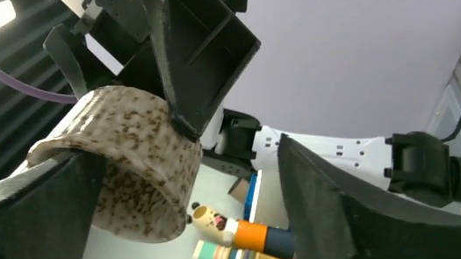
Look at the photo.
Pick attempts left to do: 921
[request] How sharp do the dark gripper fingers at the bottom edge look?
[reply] Blurry and out of focus
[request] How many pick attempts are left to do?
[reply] There are 921 pick attempts left to do.
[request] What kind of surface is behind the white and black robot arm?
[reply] A plain, pale surface
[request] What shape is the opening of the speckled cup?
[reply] The opening of the cup is round.
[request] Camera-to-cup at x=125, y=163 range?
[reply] 0.119 metres
